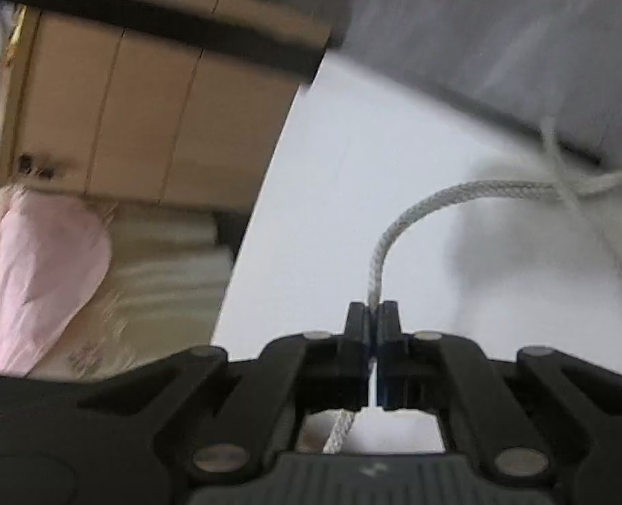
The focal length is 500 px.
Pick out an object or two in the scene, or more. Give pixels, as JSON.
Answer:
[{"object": "lace", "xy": [450, 197]}]

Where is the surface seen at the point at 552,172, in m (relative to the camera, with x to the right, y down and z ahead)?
(0.079, -0.025, 0.152)

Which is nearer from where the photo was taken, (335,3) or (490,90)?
(490,90)

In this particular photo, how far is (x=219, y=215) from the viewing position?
1130 mm

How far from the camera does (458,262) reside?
0.627ft

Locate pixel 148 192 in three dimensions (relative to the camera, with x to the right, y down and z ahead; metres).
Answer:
(-0.294, -0.103, 0.884)

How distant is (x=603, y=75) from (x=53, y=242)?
93.0 cm

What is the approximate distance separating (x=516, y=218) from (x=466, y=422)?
0.12 meters

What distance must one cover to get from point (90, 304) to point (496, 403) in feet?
2.60

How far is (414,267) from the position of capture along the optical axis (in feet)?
0.69

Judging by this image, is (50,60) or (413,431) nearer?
(413,431)

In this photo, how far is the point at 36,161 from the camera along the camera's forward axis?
754mm

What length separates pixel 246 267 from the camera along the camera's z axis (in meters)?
0.34

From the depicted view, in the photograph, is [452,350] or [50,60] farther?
[50,60]

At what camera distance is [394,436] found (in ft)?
0.71

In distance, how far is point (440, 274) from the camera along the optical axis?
199 millimetres

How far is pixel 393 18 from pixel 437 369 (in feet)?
2.80

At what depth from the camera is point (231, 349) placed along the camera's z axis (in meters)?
0.36
